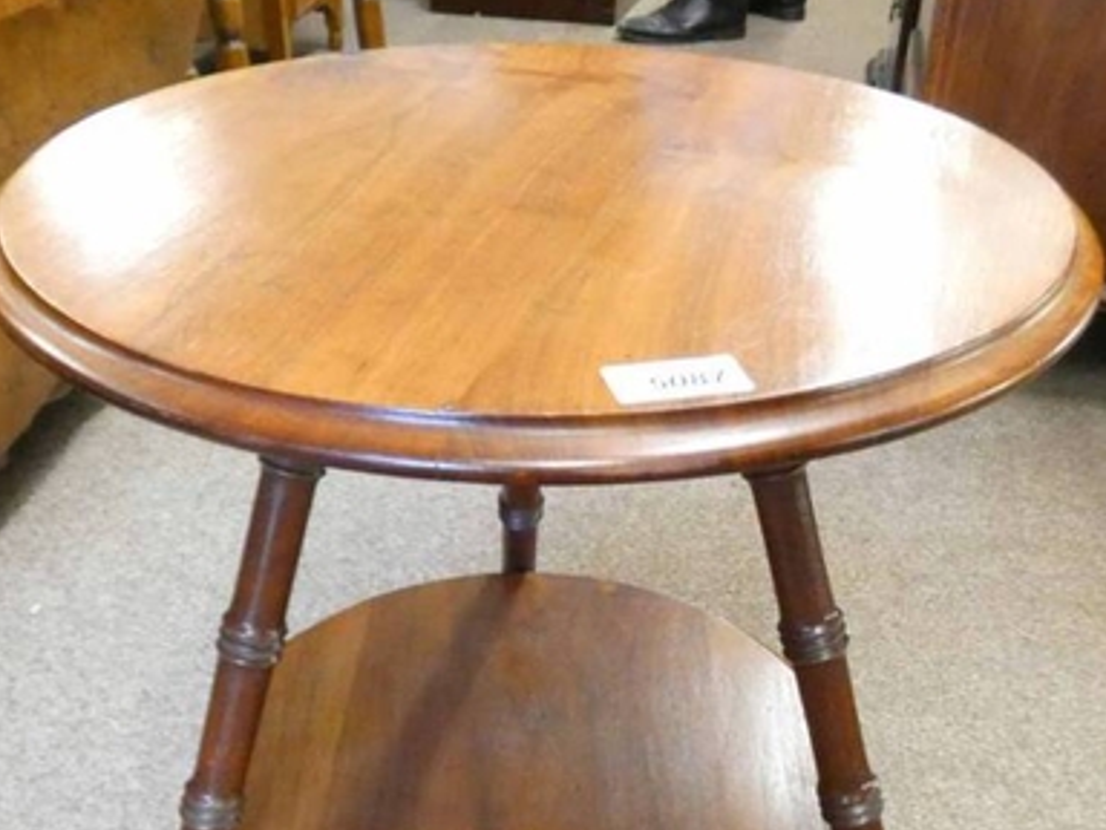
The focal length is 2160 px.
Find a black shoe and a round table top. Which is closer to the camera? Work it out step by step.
Black shoe: at (686, 21), depth ≈ 391.0 cm
Round table top: at (540, 260), depth ≈ 131.4 cm
Comparison: 131.4 < 391.0
Answer: round table top
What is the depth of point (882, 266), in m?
1.298
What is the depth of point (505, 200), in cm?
139.6
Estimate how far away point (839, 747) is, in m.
1.385
